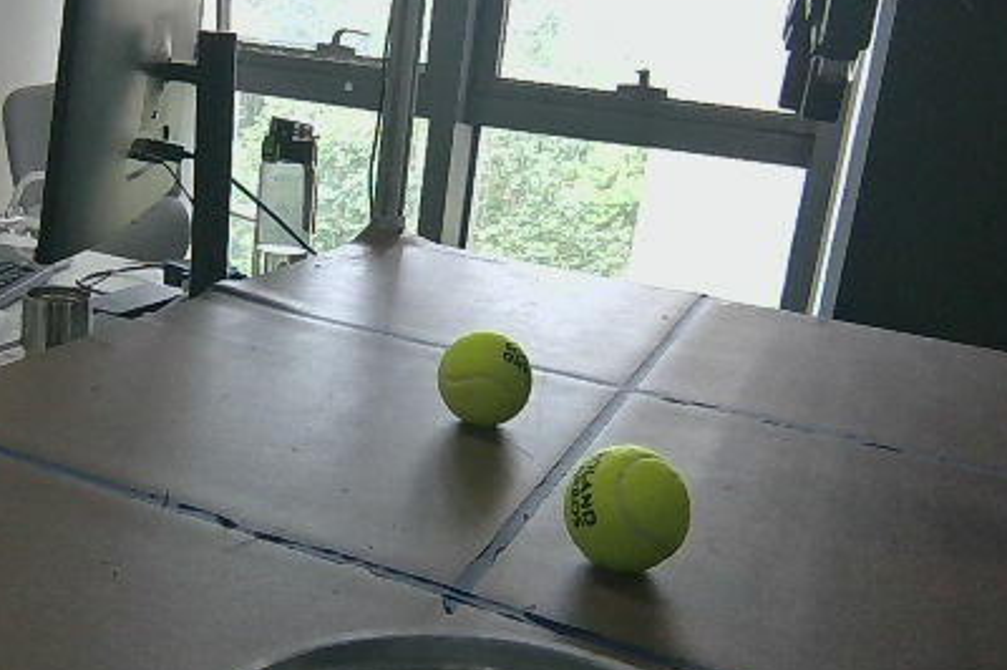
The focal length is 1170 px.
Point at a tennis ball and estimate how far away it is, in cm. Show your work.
Pixel: (623, 492)
Edges: (565, 508), (688, 508)
Apparent size = 688 - 565 = 123 px
Physical size ≈ 6.4 cm
Distance = focal length * physical size / apparent size = 1170 * 6.4 / 123 = 60.9 cm
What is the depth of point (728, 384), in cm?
99.7
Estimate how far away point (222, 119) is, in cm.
121.6
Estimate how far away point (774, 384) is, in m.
1.01
